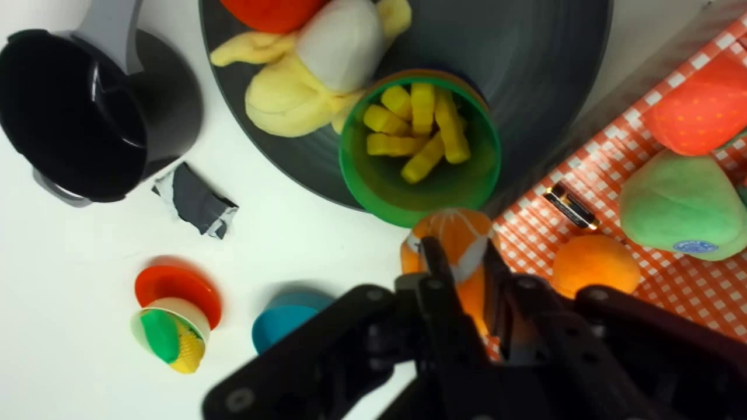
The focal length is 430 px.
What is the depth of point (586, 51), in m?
0.258
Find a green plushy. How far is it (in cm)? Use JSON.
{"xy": [683, 212], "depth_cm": 24.6}
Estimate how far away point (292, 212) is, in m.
0.384
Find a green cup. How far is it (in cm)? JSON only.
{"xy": [457, 185], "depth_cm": 24.3}
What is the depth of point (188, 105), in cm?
32.8
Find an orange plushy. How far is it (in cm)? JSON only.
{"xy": [595, 261], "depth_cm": 29.9}
